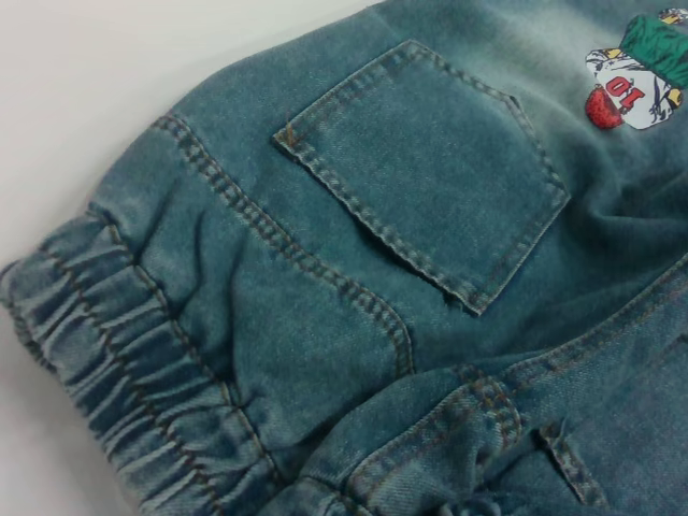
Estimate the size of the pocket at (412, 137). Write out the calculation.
True size: about 12.3 cm
Endpoints: (348, 78), (532, 248)
Apparent size = sqrt((532 - 348)^2 + (248 - 78)^2) = 251 px
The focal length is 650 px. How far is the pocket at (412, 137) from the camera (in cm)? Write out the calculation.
Depth = focal length * true size / apparent size = 650 * 12.3 / 251 = 31.9 cm
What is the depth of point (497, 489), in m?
0.261
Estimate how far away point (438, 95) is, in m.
0.344
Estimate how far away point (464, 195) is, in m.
0.325
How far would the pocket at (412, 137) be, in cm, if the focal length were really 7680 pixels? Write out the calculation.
Depth = focal length * true size / apparent size = 7680 * 12.3 / 251 = 376.4 cm
